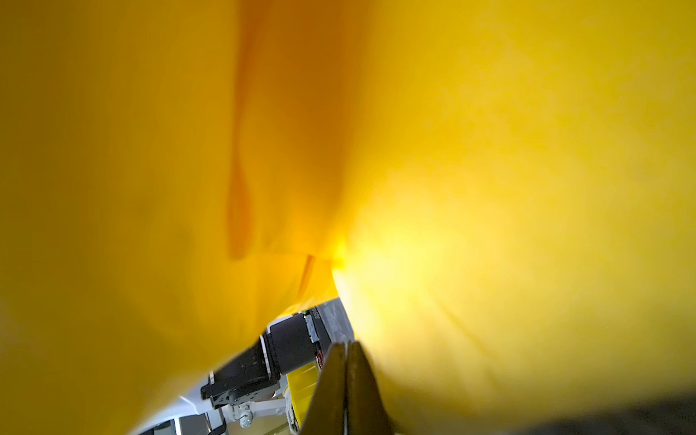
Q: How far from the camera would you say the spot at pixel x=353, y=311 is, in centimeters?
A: 11.4 centimeters
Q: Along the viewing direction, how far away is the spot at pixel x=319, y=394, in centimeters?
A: 7.2 centimeters
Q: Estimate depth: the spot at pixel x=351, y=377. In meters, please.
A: 0.078 meters
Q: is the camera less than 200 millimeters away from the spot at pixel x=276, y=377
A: no
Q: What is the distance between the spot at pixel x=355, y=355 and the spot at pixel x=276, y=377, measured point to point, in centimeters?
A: 29.8 centimeters
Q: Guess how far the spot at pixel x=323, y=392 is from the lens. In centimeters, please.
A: 7.3 centimeters
